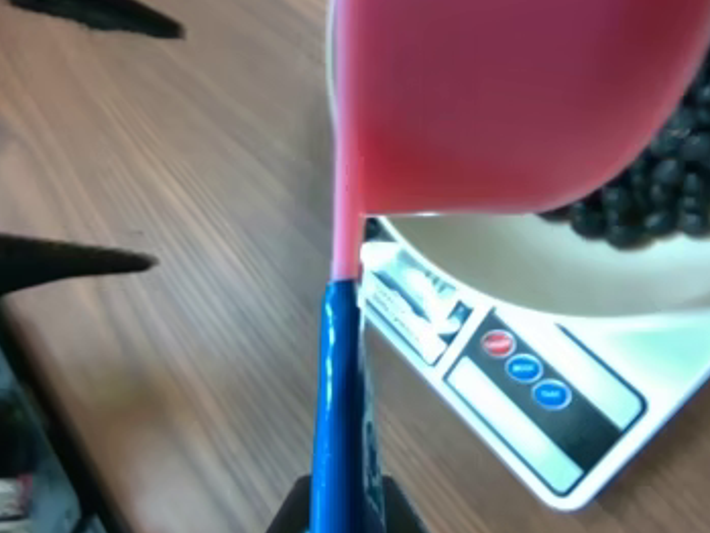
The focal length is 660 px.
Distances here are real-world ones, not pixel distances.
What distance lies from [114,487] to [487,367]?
325 mm

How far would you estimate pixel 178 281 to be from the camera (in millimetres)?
422

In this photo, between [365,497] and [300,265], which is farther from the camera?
[300,265]

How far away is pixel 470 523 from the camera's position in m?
0.30

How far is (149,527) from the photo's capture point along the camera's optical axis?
446mm

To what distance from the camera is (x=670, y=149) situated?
0.19 meters

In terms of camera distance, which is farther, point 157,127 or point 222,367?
point 157,127

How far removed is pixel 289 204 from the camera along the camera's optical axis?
361 millimetres

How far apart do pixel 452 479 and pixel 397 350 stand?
6.4 cm

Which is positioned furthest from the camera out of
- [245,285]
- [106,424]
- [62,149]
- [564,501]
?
[62,149]

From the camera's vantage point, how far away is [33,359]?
542 mm

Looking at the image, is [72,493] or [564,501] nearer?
[564,501]

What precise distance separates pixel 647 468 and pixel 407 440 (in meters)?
0.11

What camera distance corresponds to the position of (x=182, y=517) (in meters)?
0.42

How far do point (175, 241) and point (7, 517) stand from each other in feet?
0.81

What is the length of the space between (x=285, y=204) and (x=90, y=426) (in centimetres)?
25.5

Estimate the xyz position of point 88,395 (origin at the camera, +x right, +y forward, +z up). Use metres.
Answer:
(-0.199, 0.491, -0.097)

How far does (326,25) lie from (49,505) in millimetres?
379

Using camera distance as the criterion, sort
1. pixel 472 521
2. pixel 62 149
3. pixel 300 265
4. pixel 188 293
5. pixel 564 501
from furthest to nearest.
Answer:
1. pixel 62 149
2. pixel 188 293
3. pixel 300 265
4. pixel 472 521
5. pixel 564 501

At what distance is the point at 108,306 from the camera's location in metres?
0.47

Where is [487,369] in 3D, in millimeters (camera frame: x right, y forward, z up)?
(54, 270, -42)

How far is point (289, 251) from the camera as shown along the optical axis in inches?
14.21

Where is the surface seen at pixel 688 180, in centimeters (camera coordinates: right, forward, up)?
(9.8, 19.3, 2.5)
